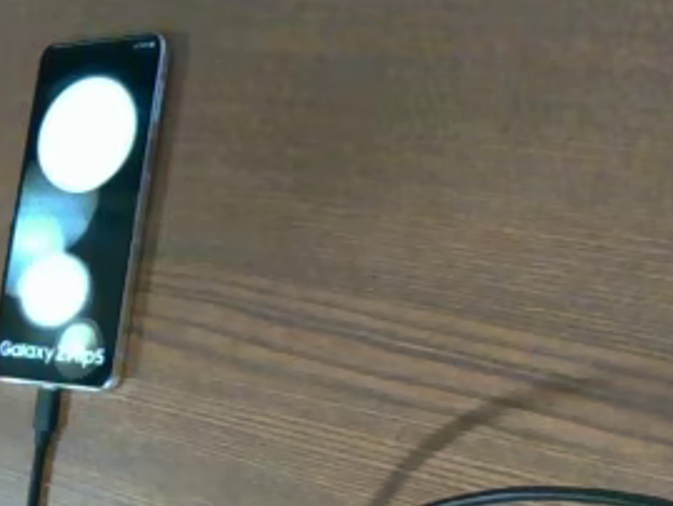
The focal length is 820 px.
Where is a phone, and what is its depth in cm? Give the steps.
Pixel: (101, 76)
Opposite edges: (52, 384), (104, 42)
Size in pixels = sqrt((104 - 52)^2 + (384 - 42)^2) = 346 px
True size ≈ 16.4 cm
Depth = focal length * true size / size in pixels = 820 * 16.4 / 346 = 38.9 cm
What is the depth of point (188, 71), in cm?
37.7
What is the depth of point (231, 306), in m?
0.34
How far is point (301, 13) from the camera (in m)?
0.36
